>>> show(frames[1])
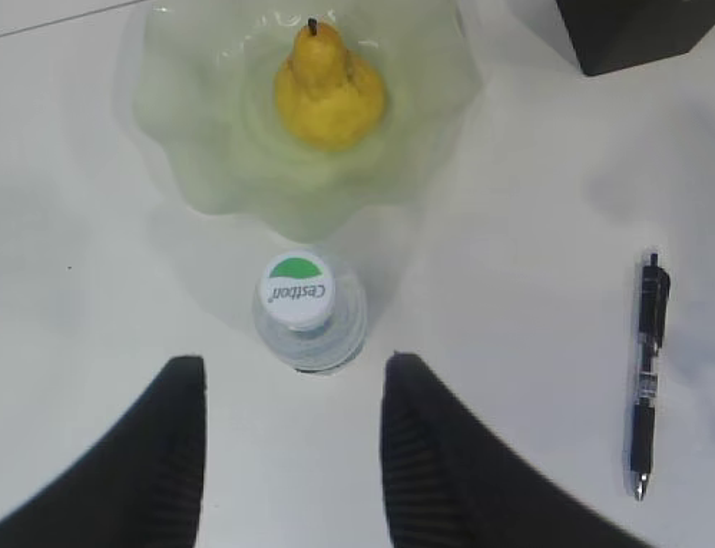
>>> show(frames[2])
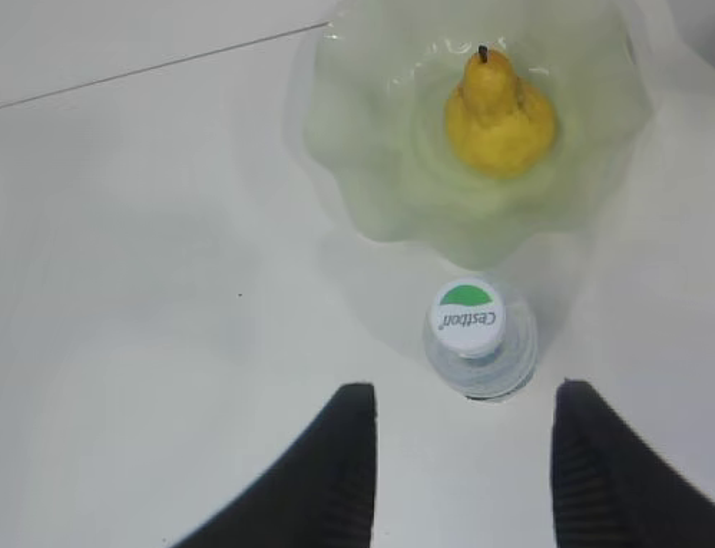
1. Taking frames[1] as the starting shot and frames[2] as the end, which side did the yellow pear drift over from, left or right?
left
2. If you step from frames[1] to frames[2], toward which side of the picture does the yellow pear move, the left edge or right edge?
right edge
